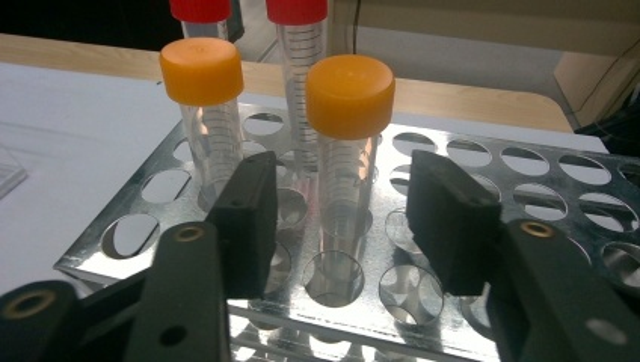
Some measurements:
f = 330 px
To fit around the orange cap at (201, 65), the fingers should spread twenty millimetres.
